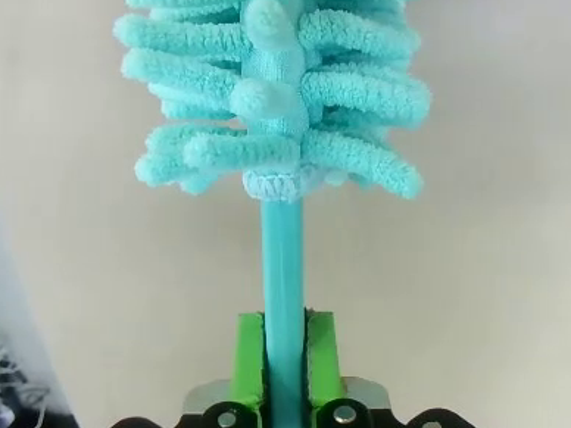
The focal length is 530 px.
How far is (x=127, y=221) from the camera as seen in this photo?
0.928ft

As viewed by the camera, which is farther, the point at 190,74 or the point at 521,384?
the point at 521,384

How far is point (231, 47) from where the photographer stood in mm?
111

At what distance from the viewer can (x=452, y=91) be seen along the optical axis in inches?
8.69

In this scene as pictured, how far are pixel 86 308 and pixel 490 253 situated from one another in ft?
0.783

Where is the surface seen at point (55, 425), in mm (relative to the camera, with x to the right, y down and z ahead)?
(-782, 709, 1582)

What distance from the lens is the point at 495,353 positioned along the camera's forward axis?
0.865ft

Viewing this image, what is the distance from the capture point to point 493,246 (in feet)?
0.795

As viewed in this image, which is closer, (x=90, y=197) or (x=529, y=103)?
(x=529, y=103)

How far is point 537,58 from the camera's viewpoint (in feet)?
0.675

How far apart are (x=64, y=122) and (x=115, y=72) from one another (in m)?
0.045

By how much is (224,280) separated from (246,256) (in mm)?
20

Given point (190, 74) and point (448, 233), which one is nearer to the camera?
point (190, 74)

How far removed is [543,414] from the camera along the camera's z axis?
271 mm

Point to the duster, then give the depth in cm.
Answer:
(274, 28), 10.5 cm

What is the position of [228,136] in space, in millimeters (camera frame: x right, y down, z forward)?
(-12, -17, 111)

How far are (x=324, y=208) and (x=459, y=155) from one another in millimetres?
69

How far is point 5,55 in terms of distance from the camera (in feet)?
0.867
